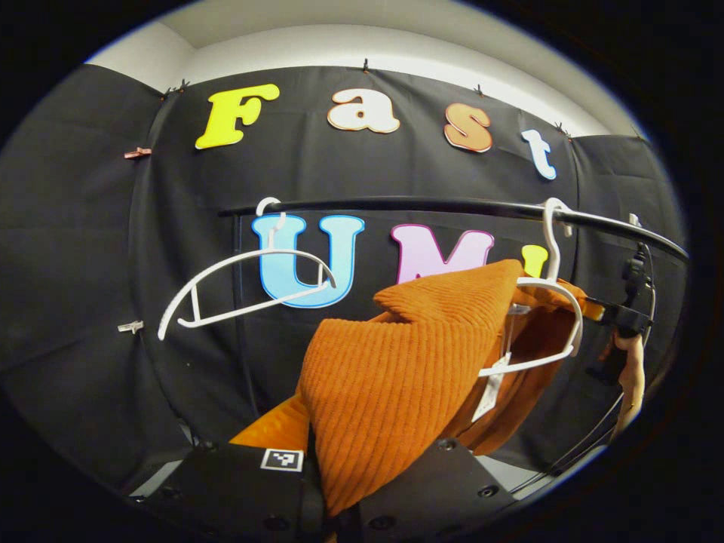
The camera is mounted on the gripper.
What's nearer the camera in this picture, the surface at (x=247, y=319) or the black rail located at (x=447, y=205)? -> the black rail located at (x=447, y=205)
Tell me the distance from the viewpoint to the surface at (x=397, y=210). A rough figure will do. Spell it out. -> twenty-seven centimetres
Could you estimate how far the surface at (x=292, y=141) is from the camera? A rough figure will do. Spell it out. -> sixty-four centimetres
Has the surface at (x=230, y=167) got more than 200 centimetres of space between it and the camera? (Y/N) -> N
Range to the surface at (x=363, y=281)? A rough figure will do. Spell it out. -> seventy-two centimetres
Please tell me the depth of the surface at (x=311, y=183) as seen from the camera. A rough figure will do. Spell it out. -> sixty-seven centimetres
